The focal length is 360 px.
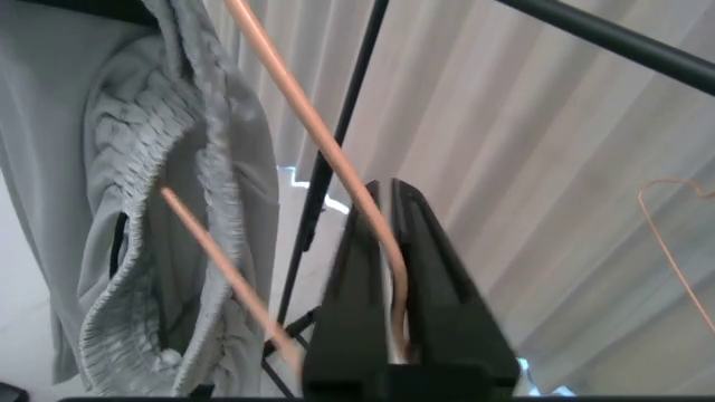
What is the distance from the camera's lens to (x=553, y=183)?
1.093m

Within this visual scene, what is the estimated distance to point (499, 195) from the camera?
1.227m

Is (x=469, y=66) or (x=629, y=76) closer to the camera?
(x=629, y=76)

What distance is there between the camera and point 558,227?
1122 mm

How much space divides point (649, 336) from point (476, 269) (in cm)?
53.4

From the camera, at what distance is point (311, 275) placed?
141.4 centimetres

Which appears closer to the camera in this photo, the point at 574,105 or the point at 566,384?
the point at 574,105

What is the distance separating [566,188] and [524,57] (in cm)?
40.5

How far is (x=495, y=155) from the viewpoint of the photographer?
1.194 metres

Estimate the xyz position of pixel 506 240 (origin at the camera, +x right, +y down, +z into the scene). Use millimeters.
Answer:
(533, 141, 1258)

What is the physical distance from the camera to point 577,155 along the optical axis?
40.30 inches

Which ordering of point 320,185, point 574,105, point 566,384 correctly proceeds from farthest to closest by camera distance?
point 566,384
point 574,105
point 320,185

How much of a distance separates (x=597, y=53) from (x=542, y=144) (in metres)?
0.276

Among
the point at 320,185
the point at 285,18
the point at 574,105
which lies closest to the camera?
the point at 320,185

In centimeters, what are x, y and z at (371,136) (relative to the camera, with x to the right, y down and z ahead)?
(7.1, -26.2, 149.0)

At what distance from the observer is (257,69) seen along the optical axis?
5.634ft

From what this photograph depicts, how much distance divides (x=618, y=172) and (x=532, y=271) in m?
0.428

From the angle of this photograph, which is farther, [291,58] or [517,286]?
[291,58]

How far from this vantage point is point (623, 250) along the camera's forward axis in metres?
1.010

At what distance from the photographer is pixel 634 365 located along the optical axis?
109.4 cm

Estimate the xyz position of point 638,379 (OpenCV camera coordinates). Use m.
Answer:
(0.880, 0.554, 1.096)

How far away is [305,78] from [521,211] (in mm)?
1026

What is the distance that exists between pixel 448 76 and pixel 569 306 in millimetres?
848
